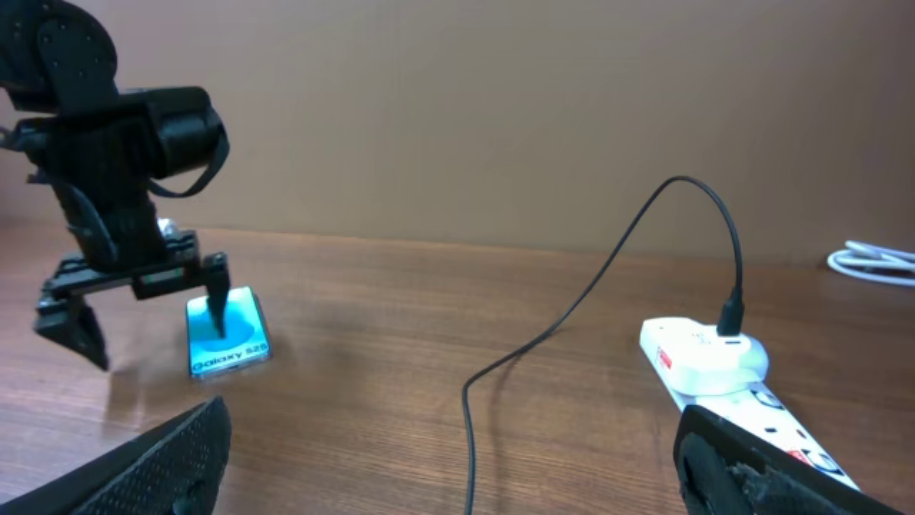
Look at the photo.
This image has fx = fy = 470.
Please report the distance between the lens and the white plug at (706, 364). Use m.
That's 0.316m.
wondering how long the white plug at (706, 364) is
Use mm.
99mm.
